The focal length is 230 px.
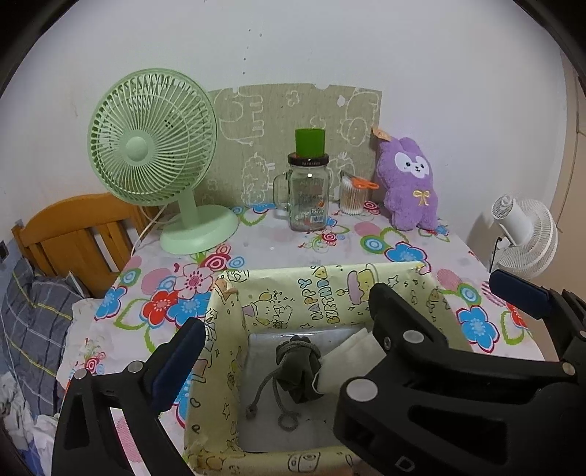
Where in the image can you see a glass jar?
[308,198]

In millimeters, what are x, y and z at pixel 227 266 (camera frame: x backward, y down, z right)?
(-350, 16, -109)

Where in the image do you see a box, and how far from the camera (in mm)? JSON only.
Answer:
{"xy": [330, 289], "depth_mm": 202}

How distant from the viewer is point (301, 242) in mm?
396

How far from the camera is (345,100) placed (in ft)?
1.29

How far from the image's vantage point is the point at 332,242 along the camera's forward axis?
395 mm

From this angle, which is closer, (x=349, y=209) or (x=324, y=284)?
(x=324, y=284)

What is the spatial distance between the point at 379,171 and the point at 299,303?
37.0 cm

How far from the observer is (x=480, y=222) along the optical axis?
61.4 centimetres

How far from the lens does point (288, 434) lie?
0.15m

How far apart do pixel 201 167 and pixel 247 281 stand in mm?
203

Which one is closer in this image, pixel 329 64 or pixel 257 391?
pixel 257 391

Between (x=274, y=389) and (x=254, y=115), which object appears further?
(x=254, y=115)

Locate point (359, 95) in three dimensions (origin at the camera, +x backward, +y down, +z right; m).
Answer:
(-0.387, -0.350, 0.140)

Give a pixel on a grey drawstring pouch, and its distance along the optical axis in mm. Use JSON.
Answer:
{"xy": [297, 370], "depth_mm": 157}

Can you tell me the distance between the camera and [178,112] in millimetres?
211

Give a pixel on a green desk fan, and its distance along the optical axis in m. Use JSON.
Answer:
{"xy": [154, 147], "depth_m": 0.224}

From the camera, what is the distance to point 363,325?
0.23 m

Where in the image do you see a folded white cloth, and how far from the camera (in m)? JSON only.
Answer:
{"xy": [350, 348], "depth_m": 0.164}

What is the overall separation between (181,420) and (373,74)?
661mm

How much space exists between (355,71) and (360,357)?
51.8 cm

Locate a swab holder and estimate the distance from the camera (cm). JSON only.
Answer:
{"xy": [353, 198], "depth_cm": 45.4}

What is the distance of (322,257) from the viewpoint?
0.36 m
